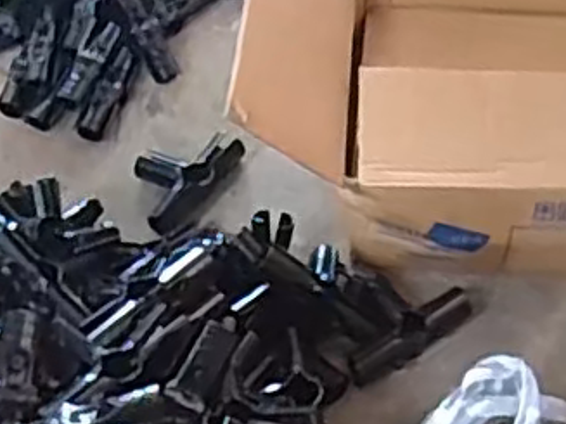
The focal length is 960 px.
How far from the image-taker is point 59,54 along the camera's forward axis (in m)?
1.141

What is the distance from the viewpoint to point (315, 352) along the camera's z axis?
0.874 m

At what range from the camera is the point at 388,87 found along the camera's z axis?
0.953 m

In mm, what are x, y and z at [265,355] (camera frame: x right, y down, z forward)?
(-12, 125, 873)

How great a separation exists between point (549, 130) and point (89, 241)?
1.487ft

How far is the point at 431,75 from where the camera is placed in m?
0.959

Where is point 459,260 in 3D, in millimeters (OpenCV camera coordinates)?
(174, 47, 937)

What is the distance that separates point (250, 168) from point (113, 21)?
26.1 cm

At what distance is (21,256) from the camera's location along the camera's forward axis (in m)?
0.861

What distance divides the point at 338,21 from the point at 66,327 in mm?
439

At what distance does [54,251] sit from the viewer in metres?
0.925

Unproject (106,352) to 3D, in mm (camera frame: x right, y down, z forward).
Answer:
(-130, 103, 759)

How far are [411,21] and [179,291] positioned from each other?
1.538ft

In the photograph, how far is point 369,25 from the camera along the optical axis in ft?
3.657

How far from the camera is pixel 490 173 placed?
0.898m

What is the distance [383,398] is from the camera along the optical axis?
0.897 m

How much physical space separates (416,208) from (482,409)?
21.5 cm
